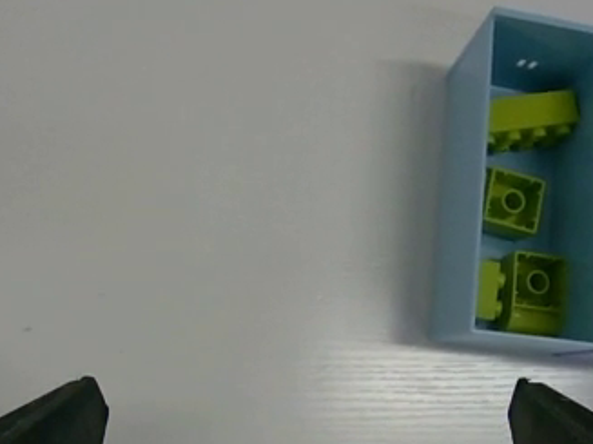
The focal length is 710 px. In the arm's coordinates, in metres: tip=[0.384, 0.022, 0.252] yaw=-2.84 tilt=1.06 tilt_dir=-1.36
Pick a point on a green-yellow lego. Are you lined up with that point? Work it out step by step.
Green-yellow lego: at (530, 120)
Where the gripper would land if it went straight down: (253, 427)
Offset right in the picture: about 0.148 m
Offset up in the picture: about 0.167 m
Picture right, in the arm's axes = (cos(yaw), sin(yaw)) = (cos(-2.84), sin(-2.84)) = (-0.955, -0.297)
Picture up, in the arm's axes = (-sin(yaw), cos(yaw)) = (0.297, -0.955)
Move = offset right * picture right + offset up * picture up = 0.148 * (-0.955, -0.297) + 0.167 * (0.297, -0.955) = (-0.092, -0.203) m
Target = tip + move = (0.384, 0.022) + (-0.092, -0.203) = (0.292, -0.181) m
Distance to move = sqrt((-0.092)^2 + (-0.203)^2) = 0.223 m
Lined up (within 0.02 m)? 0.223 >= 0.02, so no
